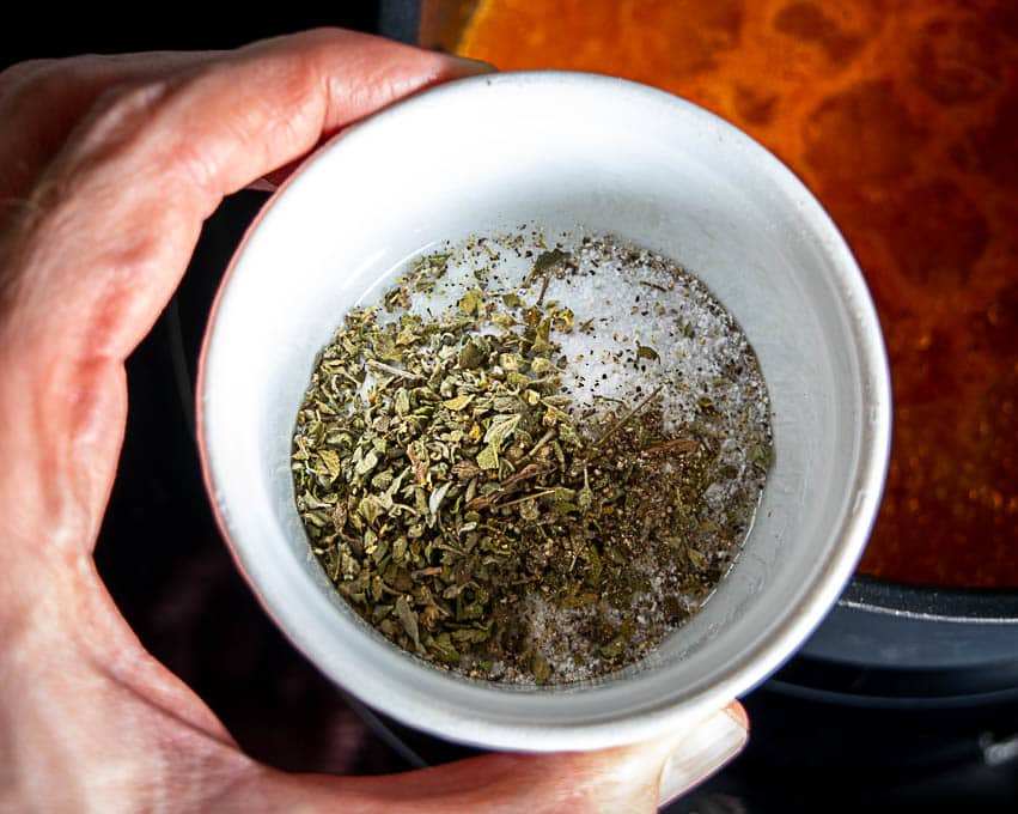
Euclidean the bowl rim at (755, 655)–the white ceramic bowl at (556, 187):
0.07 m
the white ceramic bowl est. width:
0.09 m
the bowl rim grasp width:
0.09 m
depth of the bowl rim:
0.21 m
